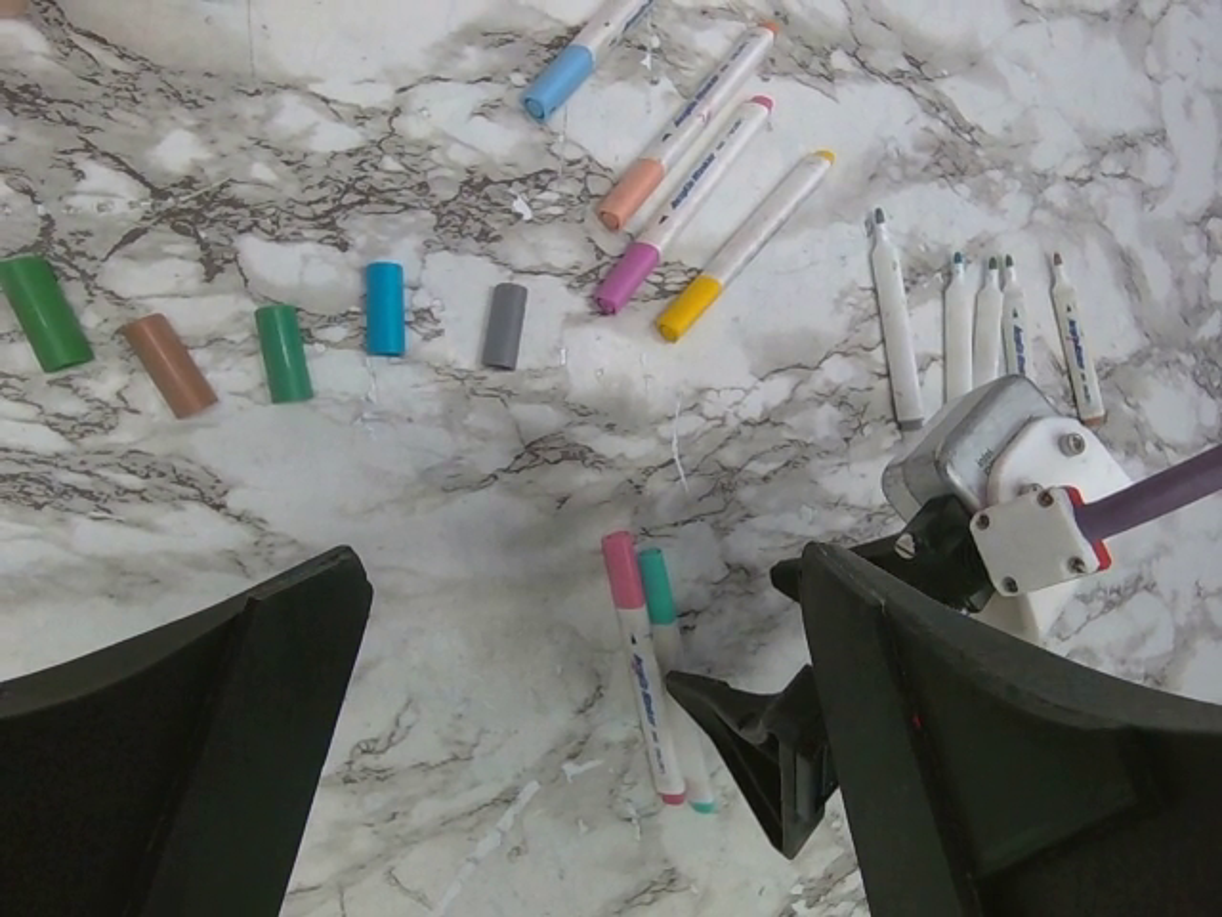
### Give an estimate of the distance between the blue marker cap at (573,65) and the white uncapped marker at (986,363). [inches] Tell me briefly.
~10.7 inches

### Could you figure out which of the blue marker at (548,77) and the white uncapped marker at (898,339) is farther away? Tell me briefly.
The white uncapped marker, it's more distant.

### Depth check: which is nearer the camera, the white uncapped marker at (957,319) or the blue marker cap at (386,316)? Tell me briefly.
Closer: the blue marker cap

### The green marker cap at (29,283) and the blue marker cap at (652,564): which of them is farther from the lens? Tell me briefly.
The more distant is the blue marker cap.

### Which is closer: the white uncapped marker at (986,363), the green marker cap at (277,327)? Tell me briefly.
The green marker cap is nearer the lens.

